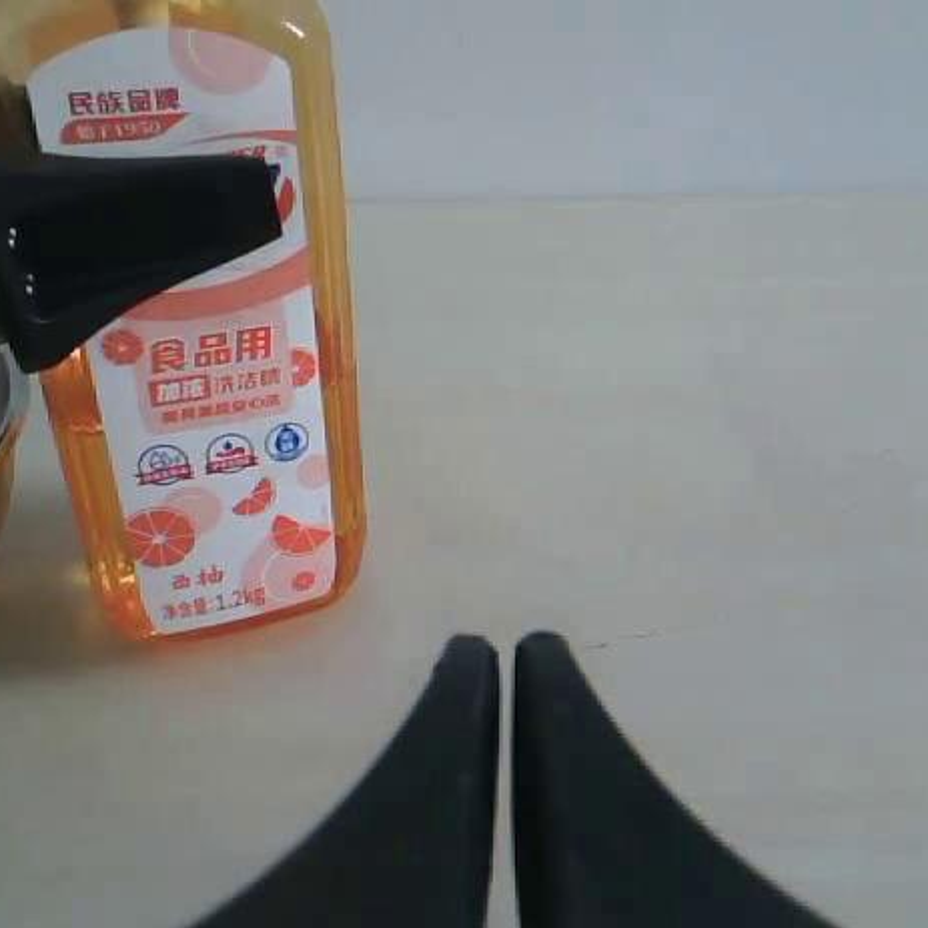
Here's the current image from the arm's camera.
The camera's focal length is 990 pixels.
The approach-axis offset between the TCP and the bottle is one hundred seventy-two millimetres.
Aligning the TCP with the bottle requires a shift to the left.
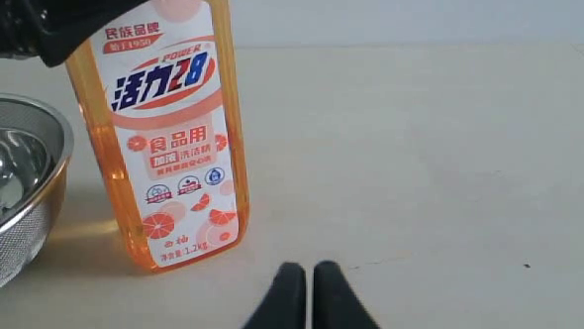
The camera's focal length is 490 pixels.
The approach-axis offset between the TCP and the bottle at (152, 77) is one hundred sixty-four millimetres.
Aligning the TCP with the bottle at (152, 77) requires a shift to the left.
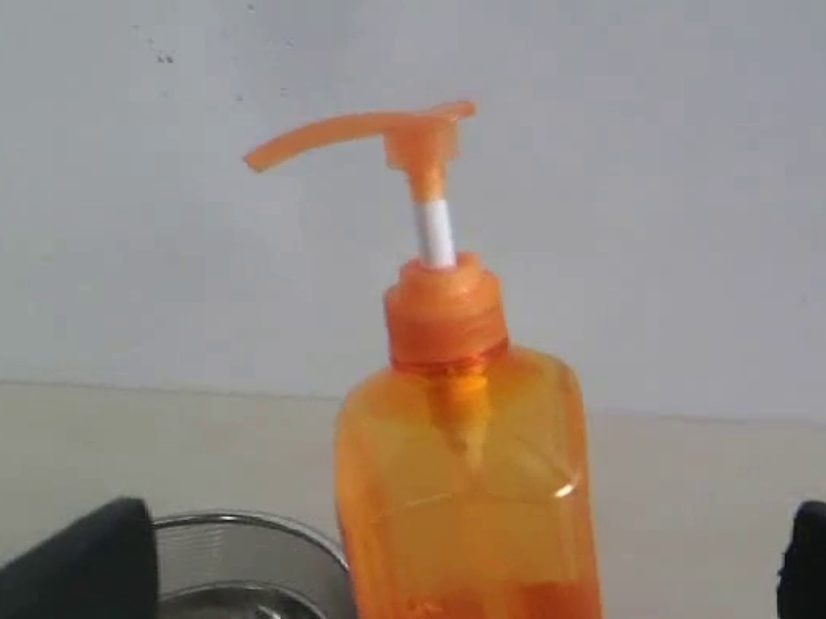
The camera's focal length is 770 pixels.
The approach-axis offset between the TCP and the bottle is seventy-eight millimetres.
